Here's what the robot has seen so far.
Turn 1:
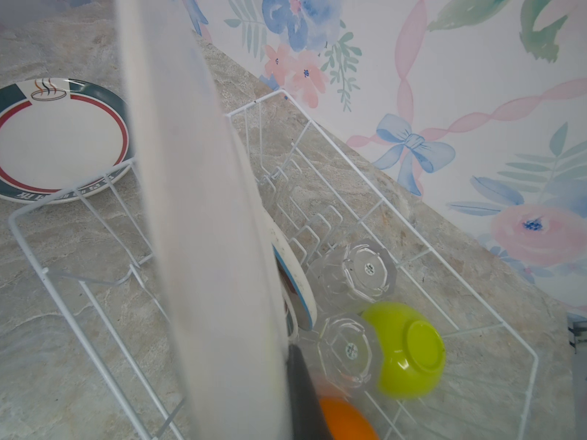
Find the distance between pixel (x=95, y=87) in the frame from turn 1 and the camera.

35.2 centimetres

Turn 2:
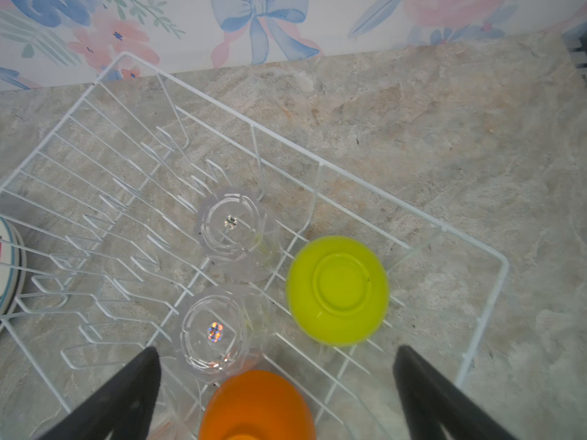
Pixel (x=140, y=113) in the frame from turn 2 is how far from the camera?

40.9 centimetres

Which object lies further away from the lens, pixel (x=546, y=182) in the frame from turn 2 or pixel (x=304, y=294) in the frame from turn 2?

Pixel (x=546, y=182) in the frame from turn 2

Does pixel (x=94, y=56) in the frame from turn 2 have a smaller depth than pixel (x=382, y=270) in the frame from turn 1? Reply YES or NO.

NO

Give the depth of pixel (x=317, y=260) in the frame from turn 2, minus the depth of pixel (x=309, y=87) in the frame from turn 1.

-26.7 centimetres

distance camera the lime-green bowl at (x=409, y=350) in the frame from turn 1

28.6 centimetres

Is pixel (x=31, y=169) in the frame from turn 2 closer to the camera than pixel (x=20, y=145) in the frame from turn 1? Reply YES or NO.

NO

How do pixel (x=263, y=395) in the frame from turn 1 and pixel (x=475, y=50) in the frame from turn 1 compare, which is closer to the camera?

Pixel (x=263, y=395) in the frame from turn 1

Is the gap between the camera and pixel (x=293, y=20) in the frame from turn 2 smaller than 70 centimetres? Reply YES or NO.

YES

